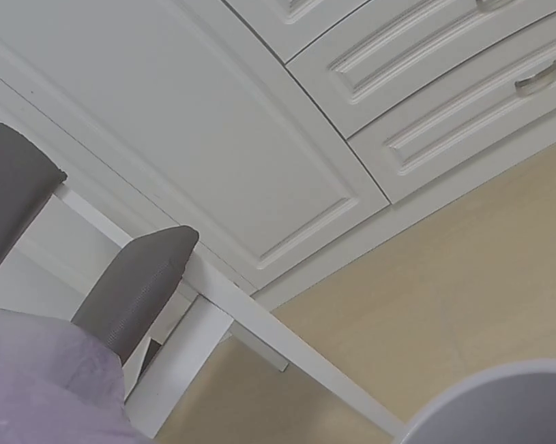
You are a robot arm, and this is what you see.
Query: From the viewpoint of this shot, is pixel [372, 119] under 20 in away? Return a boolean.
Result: False
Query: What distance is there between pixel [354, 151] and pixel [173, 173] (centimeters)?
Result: 37.5 cm
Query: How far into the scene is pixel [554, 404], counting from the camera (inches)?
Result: 7.6 in
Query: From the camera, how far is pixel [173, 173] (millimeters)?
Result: 767 mm
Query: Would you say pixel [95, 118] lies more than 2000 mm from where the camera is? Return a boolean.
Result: False
